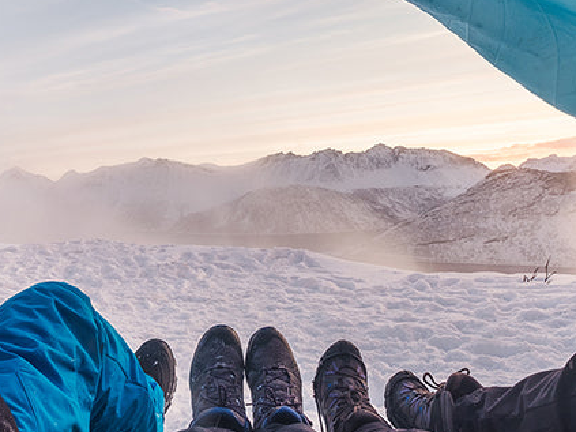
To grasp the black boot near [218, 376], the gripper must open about 0.11 m.
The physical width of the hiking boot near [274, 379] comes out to 0.11 m.
